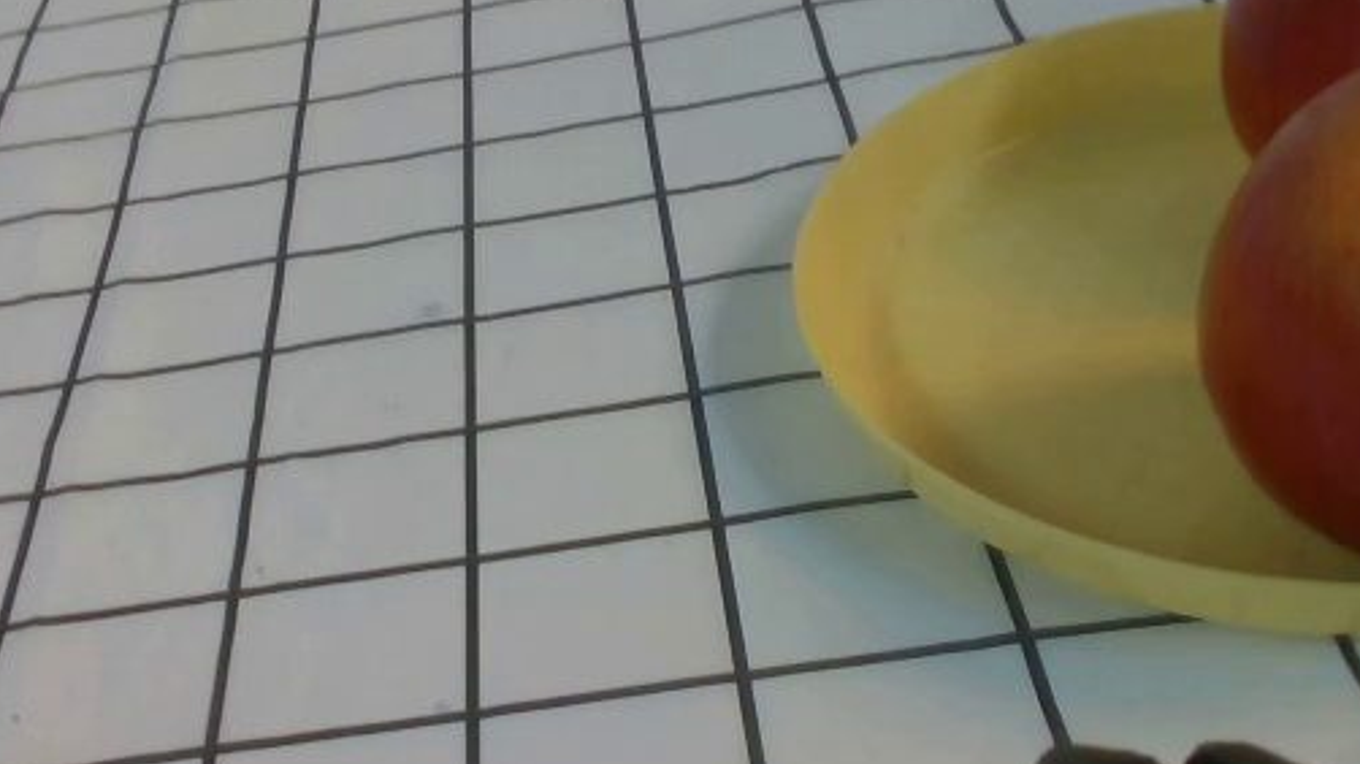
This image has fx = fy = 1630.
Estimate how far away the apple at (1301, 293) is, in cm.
26.0
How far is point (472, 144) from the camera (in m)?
0.442
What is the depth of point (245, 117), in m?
0.481
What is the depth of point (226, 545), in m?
0.346
